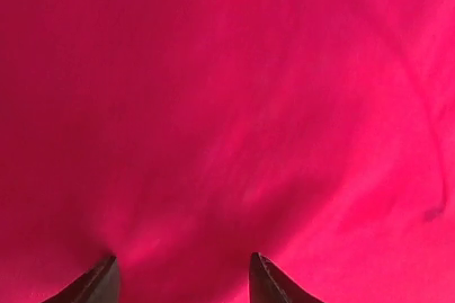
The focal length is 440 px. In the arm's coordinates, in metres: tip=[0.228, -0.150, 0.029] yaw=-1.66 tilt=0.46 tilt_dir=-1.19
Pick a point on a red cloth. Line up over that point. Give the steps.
Red cloth: pixel (186, 107)
Where the gripper would land: (162, 236)
Offset right in the picture ≈ 0.010 m
Offset up in the picture ≈ 0.050 m
Picture right, in the arm's axes = (cos(yaw), sin(yaw)) = (cos(-1.66), sin(-1.66)) = (-0.089, -0.996)
Picture up, in the arm's axes = (-sin(yaw), cos(yaw)) = (0.996, -0.089)
Move = offset right · picture right + offset up · picture up = 0.010 · (-0.089, -0.996) + 0.050 · (0.996, -0.089) = (0.049, -0.014) m
New position = tip + move = (0.228, -0.150) + (0.049, -0.014) = (0.277, -0.164) m
Length of the move = √(0.049² + (-0.014)²) = 0.051 m
Lined up already (within 0.02 m)? 0.051 ≥ 0.02, so no
